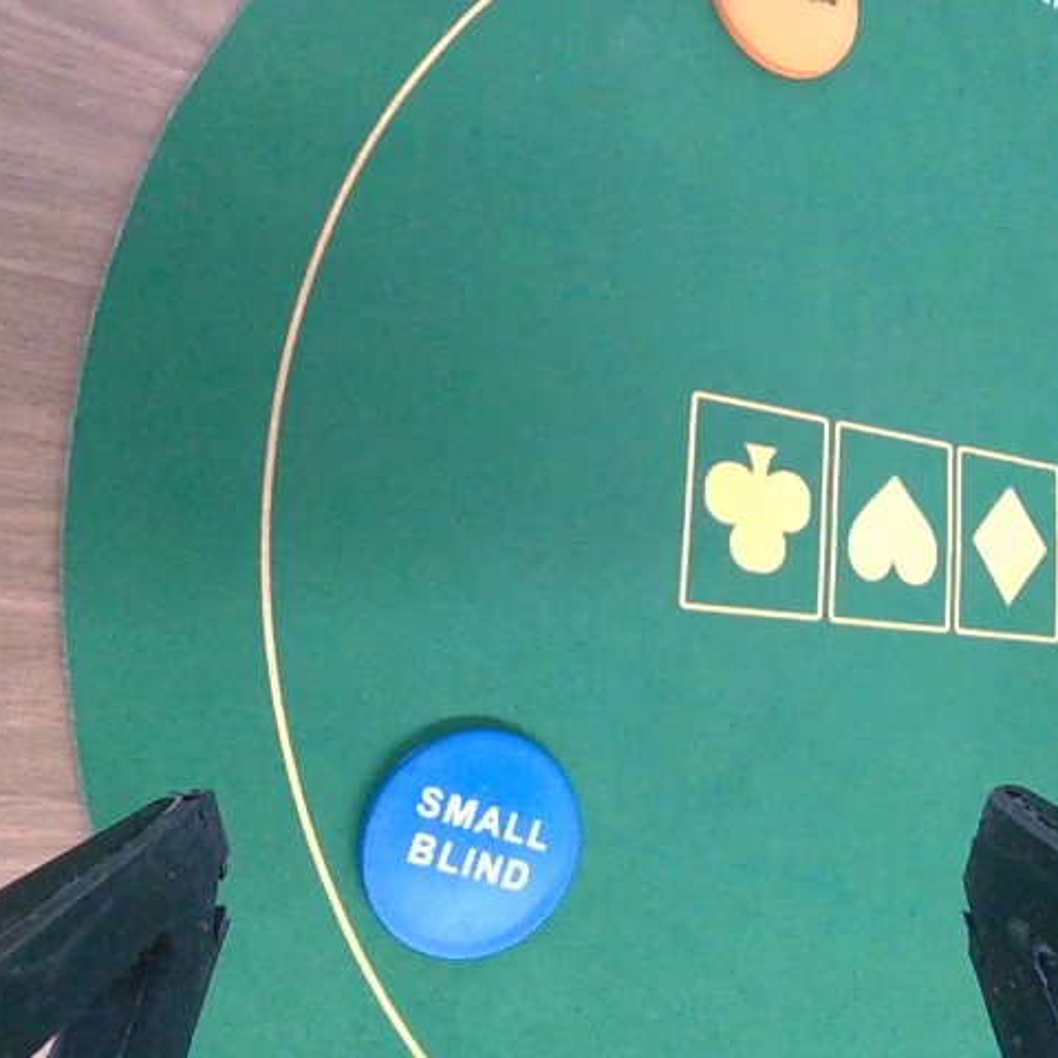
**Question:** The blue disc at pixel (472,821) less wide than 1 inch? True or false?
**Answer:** False.

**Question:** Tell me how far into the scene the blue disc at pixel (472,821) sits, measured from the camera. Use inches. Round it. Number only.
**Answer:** 7

